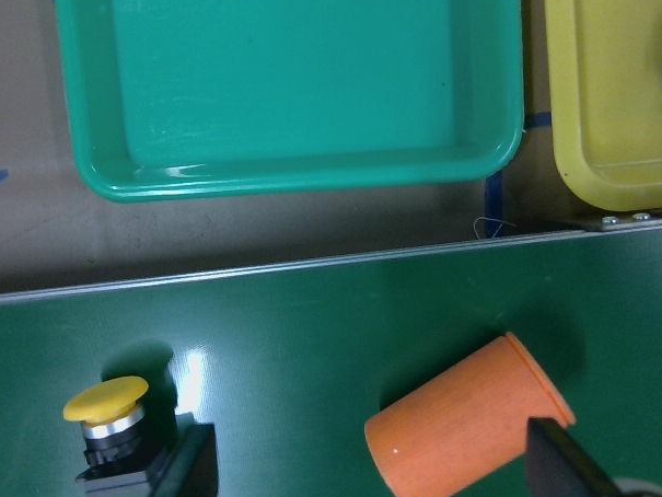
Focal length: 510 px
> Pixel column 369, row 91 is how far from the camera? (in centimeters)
29.7cm or so.
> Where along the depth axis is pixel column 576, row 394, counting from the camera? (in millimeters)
I'd say 241mm.
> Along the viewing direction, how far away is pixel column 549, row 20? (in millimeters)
Somewhere near 259mm.
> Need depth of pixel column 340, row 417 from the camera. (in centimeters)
Somewhere near 25.1cm.
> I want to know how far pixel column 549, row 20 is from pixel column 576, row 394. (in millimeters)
About 187mm, straight-line.
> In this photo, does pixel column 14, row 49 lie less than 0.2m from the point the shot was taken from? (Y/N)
N
